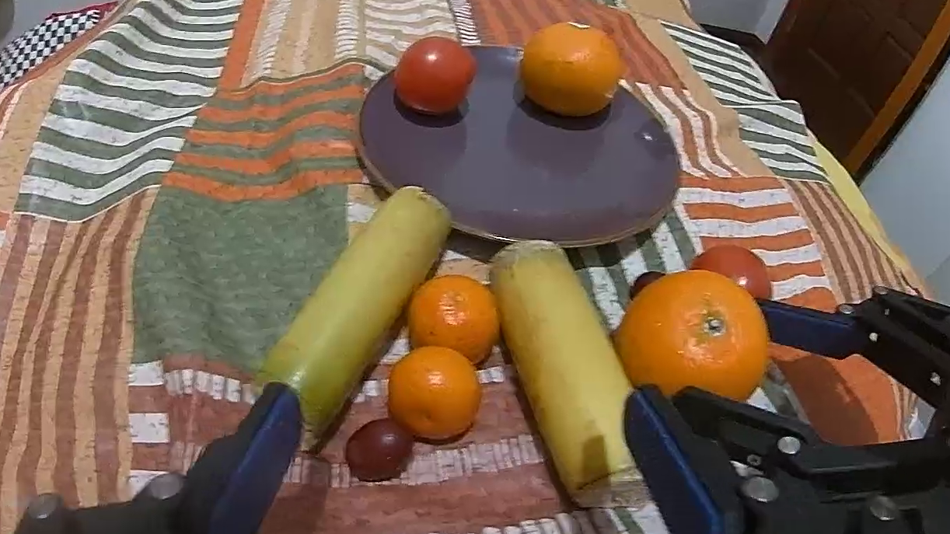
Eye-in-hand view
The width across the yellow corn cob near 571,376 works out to 0.035 m.
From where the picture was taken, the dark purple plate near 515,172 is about 0.265 m away.
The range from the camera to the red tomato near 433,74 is 0.261 m.
